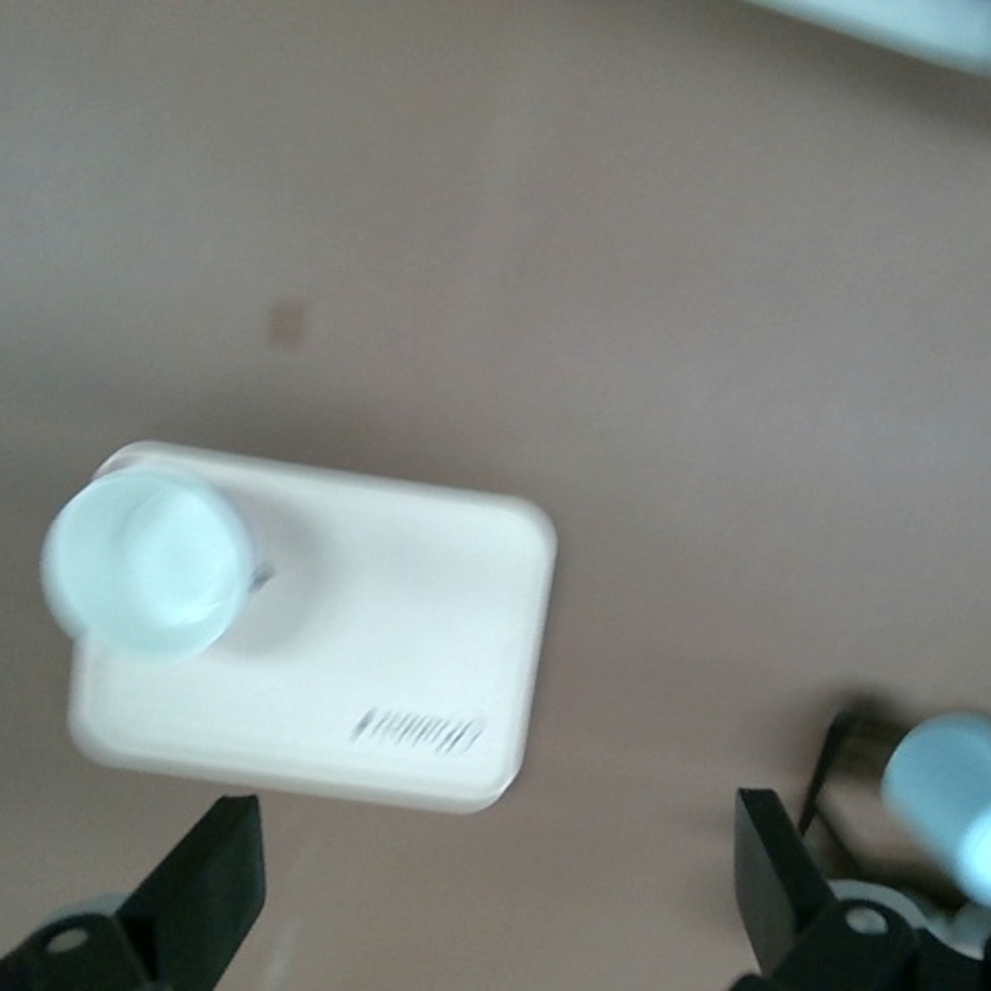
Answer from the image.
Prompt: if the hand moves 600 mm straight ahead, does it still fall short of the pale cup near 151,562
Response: no

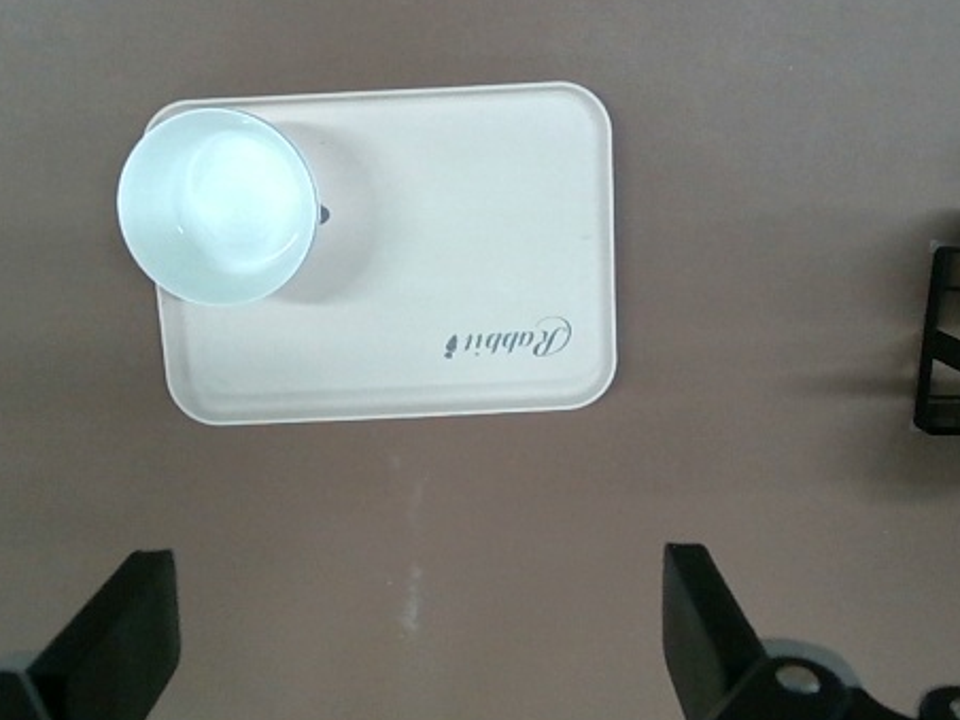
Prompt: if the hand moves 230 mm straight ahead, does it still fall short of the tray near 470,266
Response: yes

